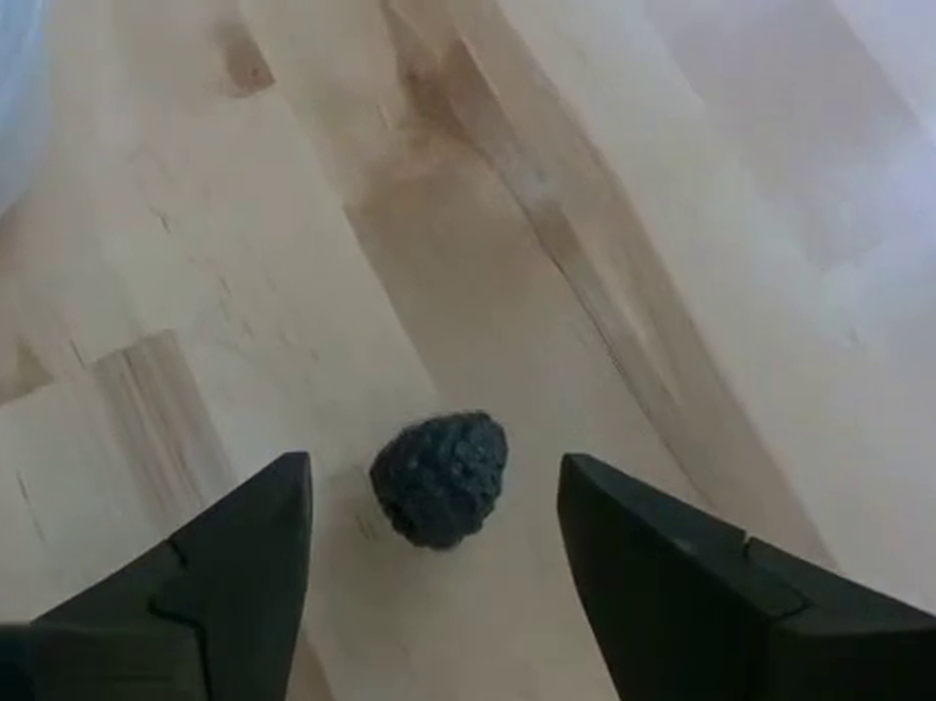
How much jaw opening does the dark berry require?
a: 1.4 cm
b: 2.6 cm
b: 2.6 cm
